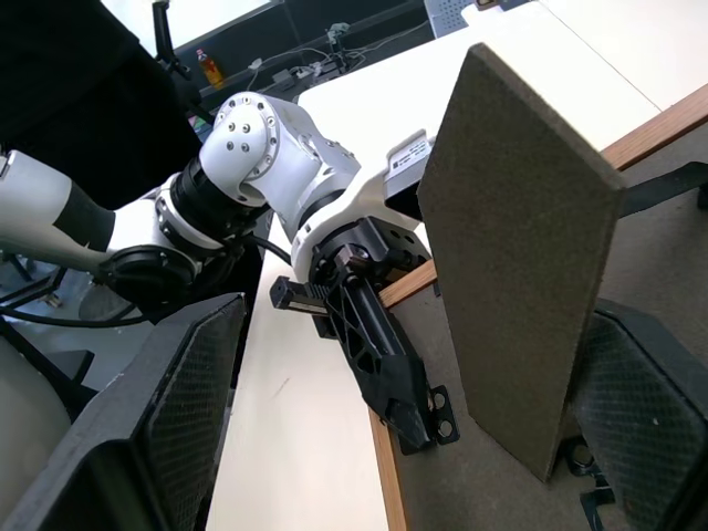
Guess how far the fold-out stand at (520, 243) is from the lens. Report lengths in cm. 7.7
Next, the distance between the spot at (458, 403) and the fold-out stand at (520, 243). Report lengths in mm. 85
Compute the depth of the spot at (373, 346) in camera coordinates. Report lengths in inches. 6.7
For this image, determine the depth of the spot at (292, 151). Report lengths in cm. 25.2
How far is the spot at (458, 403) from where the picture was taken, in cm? 14.5
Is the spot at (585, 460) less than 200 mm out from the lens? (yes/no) Yes
